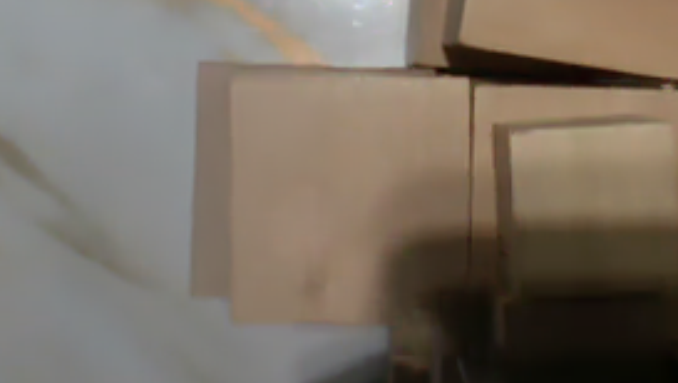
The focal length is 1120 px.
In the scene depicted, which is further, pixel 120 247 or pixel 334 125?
pixel 120 247

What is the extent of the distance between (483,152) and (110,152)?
0.487 feet

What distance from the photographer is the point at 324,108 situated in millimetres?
223

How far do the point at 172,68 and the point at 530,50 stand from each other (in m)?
0.143

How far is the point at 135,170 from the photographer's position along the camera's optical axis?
337 mm

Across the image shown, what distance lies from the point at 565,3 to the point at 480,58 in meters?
0.024

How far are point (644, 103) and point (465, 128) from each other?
36mm

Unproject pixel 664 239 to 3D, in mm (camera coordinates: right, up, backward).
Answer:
(55, -8, -190)

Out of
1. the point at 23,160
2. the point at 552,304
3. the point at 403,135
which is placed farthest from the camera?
the point at 23,160

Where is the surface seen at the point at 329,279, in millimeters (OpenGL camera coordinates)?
(-2, -18, -227)

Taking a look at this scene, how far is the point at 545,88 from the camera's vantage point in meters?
0.226

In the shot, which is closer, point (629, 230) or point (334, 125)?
point (629, 230)

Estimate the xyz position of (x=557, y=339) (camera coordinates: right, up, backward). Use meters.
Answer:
(0.037, -0.025, -0.189)

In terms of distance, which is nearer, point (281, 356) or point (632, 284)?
point (632, 284)

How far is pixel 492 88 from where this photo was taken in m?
0.222

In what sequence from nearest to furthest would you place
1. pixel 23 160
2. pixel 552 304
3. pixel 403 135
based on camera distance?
pixel 552 304 < pixel 403 135 < pixel 23 160

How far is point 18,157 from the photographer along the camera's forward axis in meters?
0.338

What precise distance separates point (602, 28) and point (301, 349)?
15.9 cm

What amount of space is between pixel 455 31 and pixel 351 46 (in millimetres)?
107

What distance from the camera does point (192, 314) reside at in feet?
1.120

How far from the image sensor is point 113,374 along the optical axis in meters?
0.344

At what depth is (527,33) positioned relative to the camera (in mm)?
219

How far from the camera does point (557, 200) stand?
19.0 centimetres
